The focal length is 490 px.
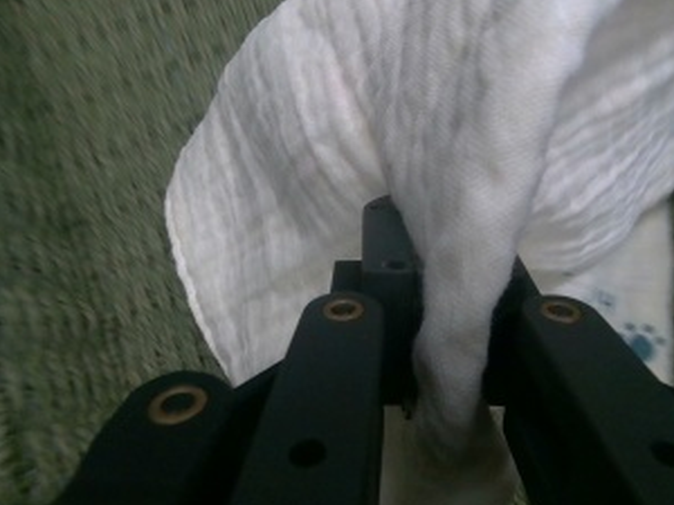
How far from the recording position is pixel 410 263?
0.289 feet

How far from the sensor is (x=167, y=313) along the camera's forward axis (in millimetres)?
199

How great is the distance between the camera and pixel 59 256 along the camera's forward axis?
189 millimetres

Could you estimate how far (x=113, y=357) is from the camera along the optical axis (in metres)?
0.195

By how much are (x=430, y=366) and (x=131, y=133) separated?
17.8 centimetres

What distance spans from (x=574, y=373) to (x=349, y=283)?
43 mm

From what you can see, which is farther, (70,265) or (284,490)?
(70,265)

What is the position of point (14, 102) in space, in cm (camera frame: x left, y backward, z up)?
(12.3, -19.9, 5.8)

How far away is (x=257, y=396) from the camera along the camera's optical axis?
70 mm

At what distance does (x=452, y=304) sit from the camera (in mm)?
81

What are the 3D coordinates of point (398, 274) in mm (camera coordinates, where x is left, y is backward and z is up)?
(-11, -85, -4)

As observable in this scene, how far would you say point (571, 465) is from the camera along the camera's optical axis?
5.8cm

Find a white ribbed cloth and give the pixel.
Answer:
(454, 124)

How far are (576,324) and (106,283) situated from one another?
183 millimetres

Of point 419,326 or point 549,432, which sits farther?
point 419,326

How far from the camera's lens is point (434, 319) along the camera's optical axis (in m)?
0.083

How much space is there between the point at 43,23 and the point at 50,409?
16.7 cm

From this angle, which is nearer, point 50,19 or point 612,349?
point 612,349
